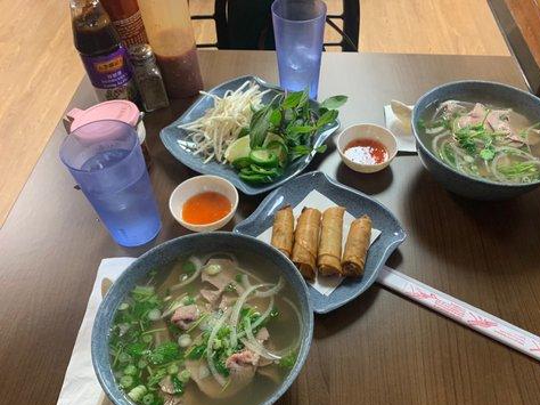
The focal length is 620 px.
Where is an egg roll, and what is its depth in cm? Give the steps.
Position in the image: (307, 242)
Edge pixels: (304, 276), (309, 208)
Size in the image = √((309 - 304)² + (276 - 208)²) = 68 px
Real size ≈ 7.5 cm
Distance from the camera = focal length · real size / size in the image = 620 · 7.5 / 68 = 68.4 cm
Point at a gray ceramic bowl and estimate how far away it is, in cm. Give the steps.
Position in the image: (165, 258)
Edge pixels: (95, 372), (288, 260)
Size in the image = √((288 - 95)² + (372 - 260)²) = 223 px
Real size ≈ 21.1 cm
Distance from the camera = focal length · real size / size in the image = 620 · 21.1 / 223 = 58.7 cm
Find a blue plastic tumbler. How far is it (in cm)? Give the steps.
Position in the image: (114, 179)
Edge pixels: (87, 124), (145, 243)
Size in the image = √((145 - 87)² + (243 - 124)²) = 132 px
Real size ≈ 14.5 cm
Distance from the camera = focal length · real size / size in the image = 620 · 14.5 / 132 = 68.1 cm
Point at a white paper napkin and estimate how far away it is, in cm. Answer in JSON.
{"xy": [81, 363], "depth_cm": 60.9}
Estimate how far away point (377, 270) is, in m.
0.67
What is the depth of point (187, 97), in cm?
90.7
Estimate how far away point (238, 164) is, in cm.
78.3
